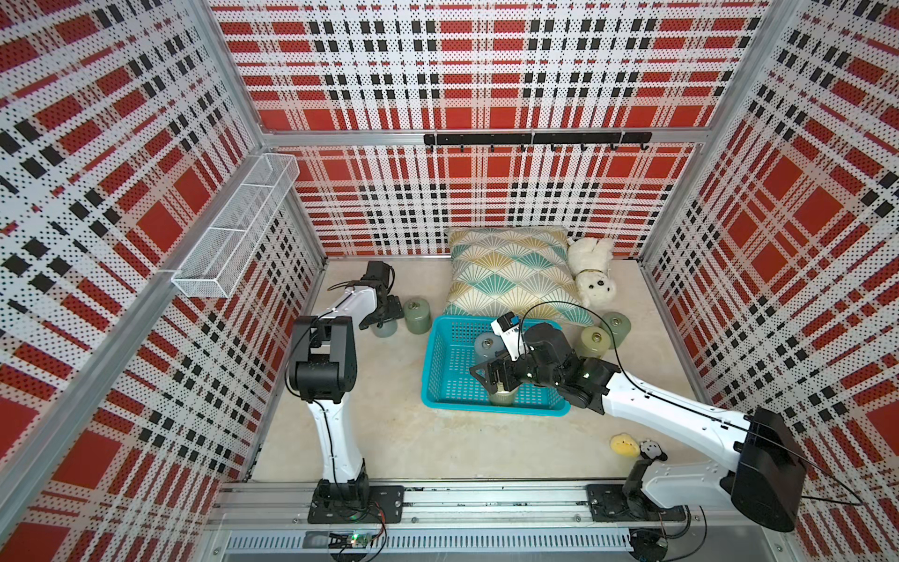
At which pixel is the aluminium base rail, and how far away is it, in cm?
(424, 501), 76.8 cm
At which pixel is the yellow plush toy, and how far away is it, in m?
(623, 443), 0.811 m
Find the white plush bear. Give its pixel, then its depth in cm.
(590, 261), 110.3 cm
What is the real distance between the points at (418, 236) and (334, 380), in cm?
77.4
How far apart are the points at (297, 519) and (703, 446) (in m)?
0.785
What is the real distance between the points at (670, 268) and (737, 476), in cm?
85.4
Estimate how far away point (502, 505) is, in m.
0.766
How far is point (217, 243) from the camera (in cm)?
72.2
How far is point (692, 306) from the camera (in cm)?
103.5
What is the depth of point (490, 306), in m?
0.951
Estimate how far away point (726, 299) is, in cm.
89.2
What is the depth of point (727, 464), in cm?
43.9
